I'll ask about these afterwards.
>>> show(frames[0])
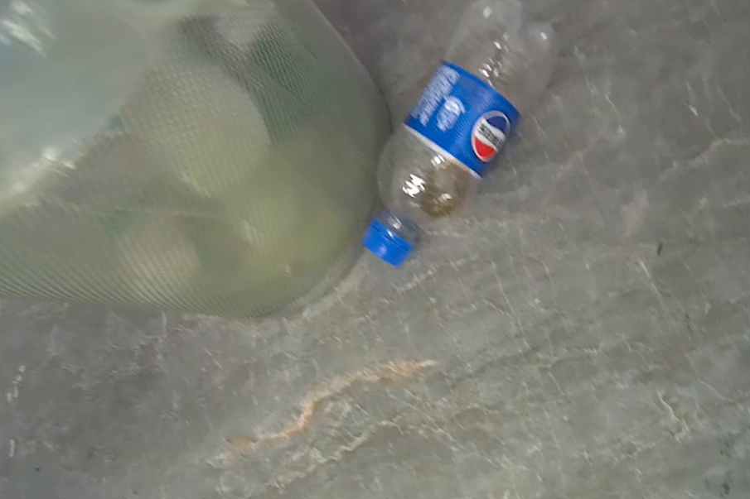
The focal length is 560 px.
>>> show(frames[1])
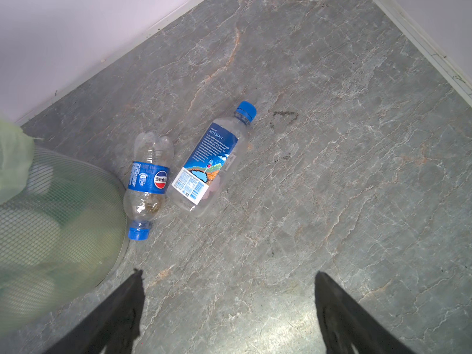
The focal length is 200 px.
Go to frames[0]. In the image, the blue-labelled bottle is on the right.
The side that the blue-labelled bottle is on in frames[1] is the left.
